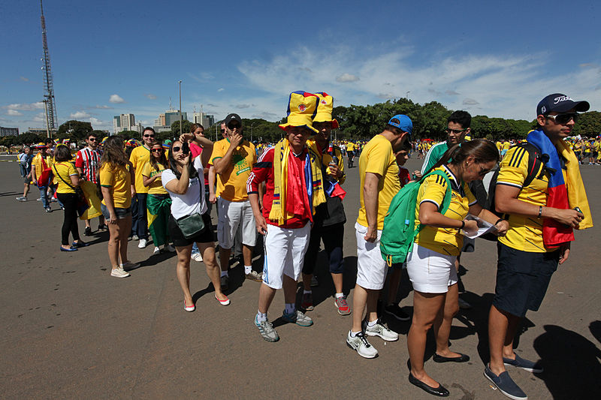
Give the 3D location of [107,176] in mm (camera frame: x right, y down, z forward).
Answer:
(-2663, -321, 4699)

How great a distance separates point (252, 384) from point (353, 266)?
2888 millimetres

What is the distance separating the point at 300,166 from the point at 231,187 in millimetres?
1606

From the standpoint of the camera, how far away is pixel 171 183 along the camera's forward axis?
12.0ft

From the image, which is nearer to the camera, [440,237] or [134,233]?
[440,237]

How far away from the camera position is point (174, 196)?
373 centimetres

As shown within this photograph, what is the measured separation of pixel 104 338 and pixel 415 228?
9.99ft

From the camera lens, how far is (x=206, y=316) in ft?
12.2

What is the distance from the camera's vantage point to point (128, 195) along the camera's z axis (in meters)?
5.11

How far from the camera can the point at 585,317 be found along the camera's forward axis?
3545mm

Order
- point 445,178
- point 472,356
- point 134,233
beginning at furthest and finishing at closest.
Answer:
point 134,233 > point 472,356 > point 445,178

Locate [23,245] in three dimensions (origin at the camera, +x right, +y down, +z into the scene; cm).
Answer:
(-519, 86, 640)

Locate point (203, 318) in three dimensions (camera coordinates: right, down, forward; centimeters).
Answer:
(-105, 128, 368)

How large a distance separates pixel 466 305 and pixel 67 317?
14.4ft

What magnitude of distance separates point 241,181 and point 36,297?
9.44ft

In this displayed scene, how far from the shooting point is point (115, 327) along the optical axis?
3.49 metres

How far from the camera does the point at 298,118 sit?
3004 mm

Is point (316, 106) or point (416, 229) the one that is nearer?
point (416, 229)

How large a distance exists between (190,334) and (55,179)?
477 centimetres

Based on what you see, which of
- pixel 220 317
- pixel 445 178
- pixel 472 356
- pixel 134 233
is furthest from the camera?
pixel 134 233

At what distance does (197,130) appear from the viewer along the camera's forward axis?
4.59m

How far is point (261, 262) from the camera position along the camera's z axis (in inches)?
216

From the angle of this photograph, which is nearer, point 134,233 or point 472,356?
point 472,356
